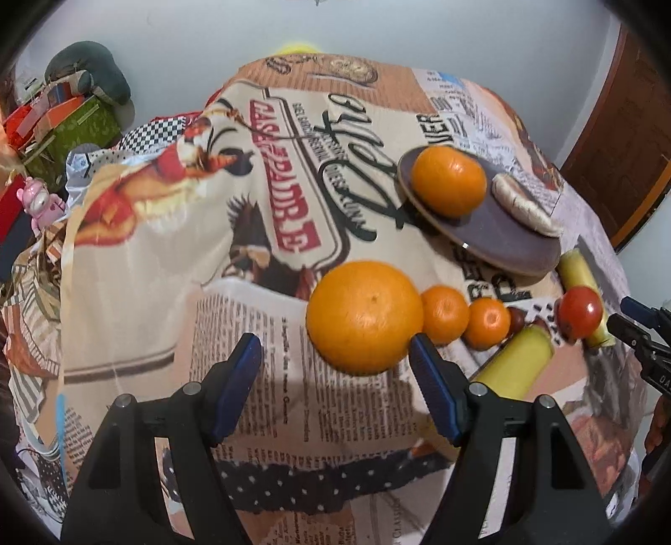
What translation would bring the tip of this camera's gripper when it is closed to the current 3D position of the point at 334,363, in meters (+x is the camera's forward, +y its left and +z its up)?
(0.001, 0.001, -0.015)

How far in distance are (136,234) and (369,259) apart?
0.582ft

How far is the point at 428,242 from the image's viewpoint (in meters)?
0.199

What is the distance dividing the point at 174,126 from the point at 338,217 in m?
0.639

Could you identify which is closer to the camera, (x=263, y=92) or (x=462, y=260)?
(x=462, y=260)

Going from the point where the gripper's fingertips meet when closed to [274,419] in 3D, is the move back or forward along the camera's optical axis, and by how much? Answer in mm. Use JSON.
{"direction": "back", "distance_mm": 19}

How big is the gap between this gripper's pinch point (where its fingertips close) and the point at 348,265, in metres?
0.040

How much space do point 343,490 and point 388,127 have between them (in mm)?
384

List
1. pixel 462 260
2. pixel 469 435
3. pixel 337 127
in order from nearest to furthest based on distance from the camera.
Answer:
pixel 469 435 → pixel 462 260 → pixel 337 127

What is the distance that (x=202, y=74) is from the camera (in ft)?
2.714

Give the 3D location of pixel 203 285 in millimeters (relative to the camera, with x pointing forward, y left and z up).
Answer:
(165, 94, -11)

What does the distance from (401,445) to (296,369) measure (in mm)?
74

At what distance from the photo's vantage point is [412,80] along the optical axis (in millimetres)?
407

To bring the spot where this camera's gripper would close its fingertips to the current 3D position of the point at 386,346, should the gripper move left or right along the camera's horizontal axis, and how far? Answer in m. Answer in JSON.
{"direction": "right", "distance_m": 0.025}

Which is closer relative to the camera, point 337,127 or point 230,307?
point 230,307

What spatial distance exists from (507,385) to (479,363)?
0.112ft

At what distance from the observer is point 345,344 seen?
4.74 inches

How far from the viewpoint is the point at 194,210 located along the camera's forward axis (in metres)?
0.173

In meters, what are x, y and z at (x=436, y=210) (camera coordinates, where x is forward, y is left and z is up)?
(0.196, -0.082, 0.049)

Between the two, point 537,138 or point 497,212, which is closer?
point 497,212

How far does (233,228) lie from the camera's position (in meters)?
0.183

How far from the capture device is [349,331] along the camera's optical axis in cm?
12.0

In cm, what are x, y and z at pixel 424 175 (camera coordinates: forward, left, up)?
(18.8, -7.0, 7.5)

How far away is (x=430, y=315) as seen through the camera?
0.142 m

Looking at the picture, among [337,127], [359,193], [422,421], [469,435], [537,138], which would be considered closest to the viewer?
[469,435]

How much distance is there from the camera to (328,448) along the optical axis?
0.107 m

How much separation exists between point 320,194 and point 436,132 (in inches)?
9.30
